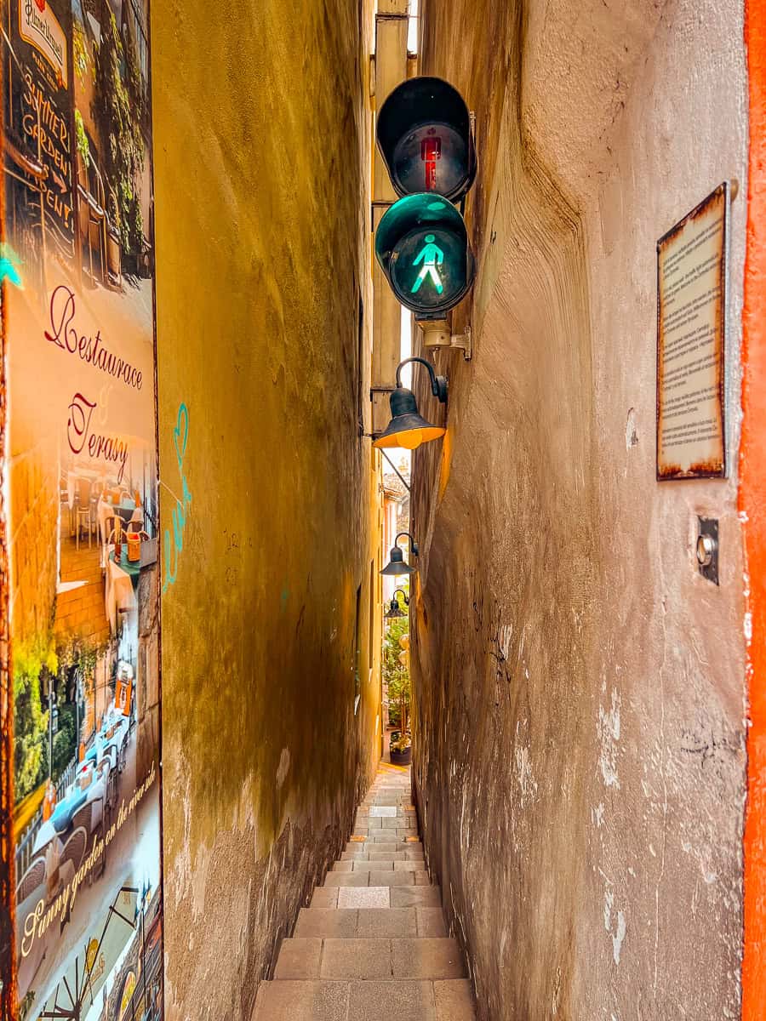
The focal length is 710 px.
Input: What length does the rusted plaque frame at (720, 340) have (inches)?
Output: 15 inches.
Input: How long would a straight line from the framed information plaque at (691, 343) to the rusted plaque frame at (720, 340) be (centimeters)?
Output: 6 centimeters.
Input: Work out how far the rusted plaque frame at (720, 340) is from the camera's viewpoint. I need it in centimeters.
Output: 95 centimeters.
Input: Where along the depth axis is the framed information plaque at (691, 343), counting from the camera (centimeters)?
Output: 101 centimeters.
